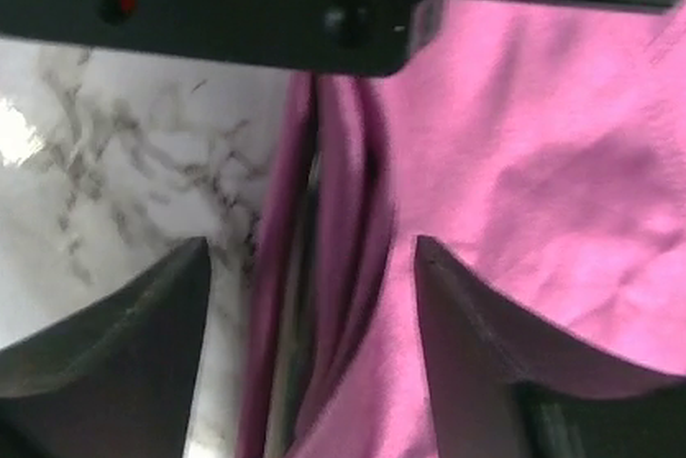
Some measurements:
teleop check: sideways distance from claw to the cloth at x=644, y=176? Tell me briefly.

Taken left-right from the claw, the cloth at x=644, y=176 is located 3.6 inches to the right.

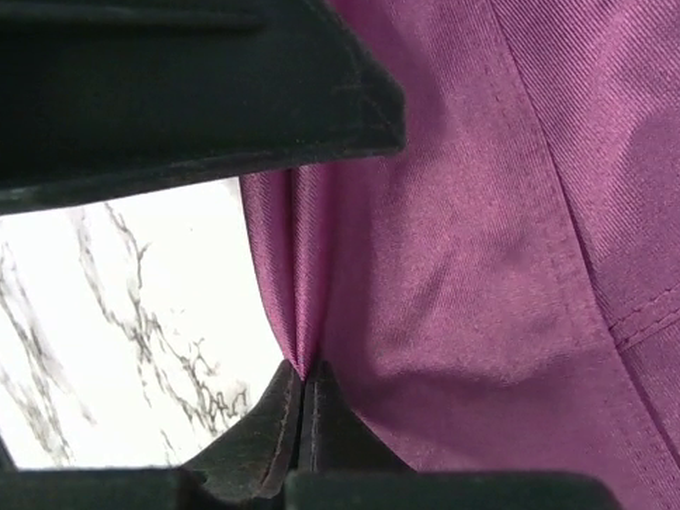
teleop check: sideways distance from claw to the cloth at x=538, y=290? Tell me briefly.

Taken left-right from the claw, the cloth at x=538, y=290 is located 2.0 inches to the right.

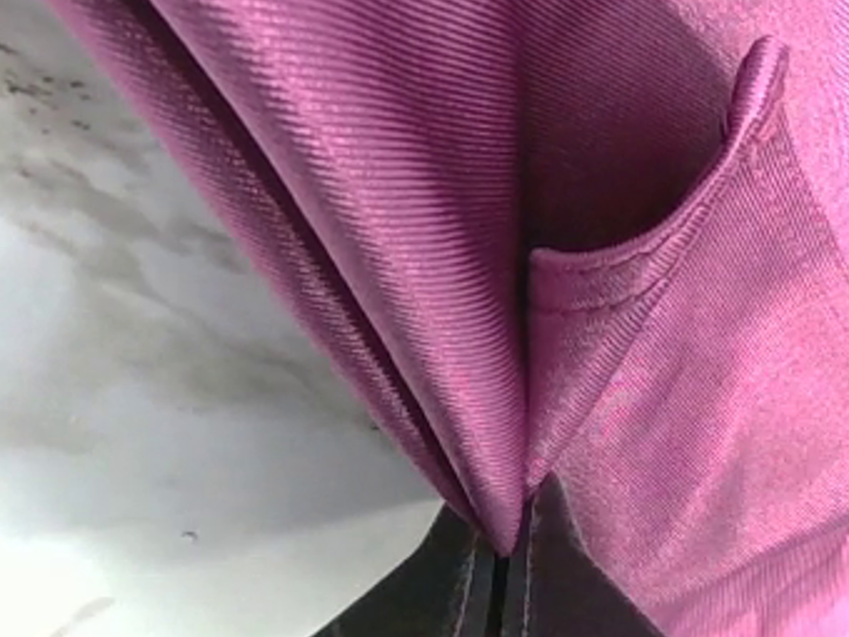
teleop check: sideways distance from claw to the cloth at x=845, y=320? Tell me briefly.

Taken left-right from the claw, the cloth at x=845, y=320 is located 2.2 inches to the right.

